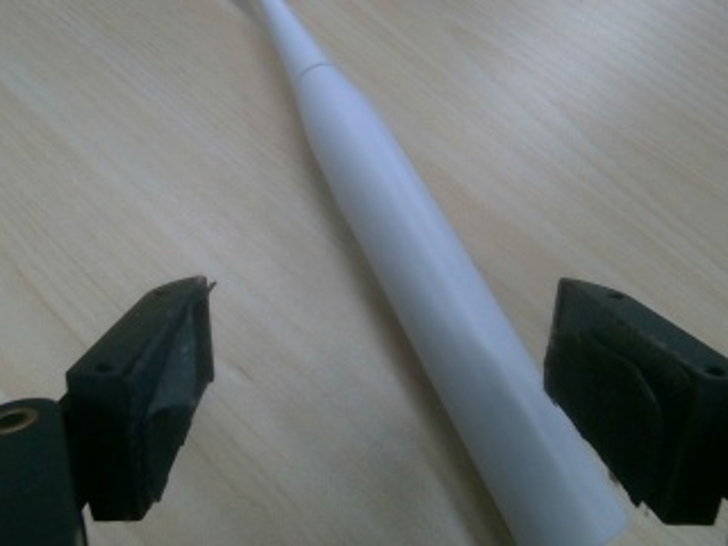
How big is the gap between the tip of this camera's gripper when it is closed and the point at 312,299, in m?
0.04

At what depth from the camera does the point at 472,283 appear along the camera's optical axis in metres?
0.14

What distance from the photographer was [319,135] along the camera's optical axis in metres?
0.15

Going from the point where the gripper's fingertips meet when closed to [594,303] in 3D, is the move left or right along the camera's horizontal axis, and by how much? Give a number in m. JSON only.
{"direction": "right", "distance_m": 0.037}

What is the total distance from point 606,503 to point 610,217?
111 mm

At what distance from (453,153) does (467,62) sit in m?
0.05

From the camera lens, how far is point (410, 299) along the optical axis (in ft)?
0.44

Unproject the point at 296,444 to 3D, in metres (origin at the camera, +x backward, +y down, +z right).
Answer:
(-0.128, 0.045, -0.018)

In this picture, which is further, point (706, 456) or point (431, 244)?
point (431, 244)

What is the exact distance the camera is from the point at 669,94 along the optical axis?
0.22 metres

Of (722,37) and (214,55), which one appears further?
(722,37)

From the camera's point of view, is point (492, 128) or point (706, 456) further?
point (492, 128)

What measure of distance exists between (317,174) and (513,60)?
10.3cm

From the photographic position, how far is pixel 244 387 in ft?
0.43

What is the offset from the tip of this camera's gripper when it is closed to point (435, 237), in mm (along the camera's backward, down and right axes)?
(-27, -16, 18)

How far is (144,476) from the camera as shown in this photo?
65 millimetres

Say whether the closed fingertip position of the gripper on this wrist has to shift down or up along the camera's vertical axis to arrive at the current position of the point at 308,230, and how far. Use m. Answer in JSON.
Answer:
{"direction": "up", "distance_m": 0.020}

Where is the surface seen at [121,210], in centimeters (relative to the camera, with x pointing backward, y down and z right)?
(-14.6, -1.9, -7.4)

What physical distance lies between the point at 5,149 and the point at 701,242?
0.781 feet

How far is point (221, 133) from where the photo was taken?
0.16 meters

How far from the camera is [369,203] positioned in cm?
14.4

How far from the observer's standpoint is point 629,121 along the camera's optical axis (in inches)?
8.03

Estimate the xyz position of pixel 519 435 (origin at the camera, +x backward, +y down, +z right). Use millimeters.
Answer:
(-110, 36, 34)

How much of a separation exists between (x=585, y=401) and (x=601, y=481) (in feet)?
0.08

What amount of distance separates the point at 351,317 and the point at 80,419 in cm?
9.1

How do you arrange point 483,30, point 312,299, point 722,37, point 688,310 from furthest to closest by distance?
1. point 722,37
2. point 483,30
3. point 688,310
4. point 312,299

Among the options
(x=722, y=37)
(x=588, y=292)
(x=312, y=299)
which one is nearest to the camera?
(x=588, y=292)
